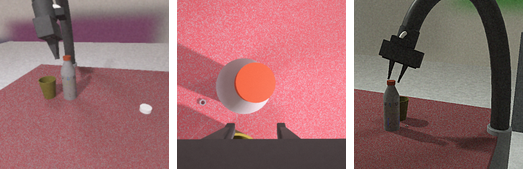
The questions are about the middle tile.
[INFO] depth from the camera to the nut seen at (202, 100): 28.6 cm
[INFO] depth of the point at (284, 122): 32.3 cm
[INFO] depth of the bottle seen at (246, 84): 12.7 cm
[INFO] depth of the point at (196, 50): 29.3 cm
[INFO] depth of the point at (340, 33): 36.4 cm
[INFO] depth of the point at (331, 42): 35.8 cm
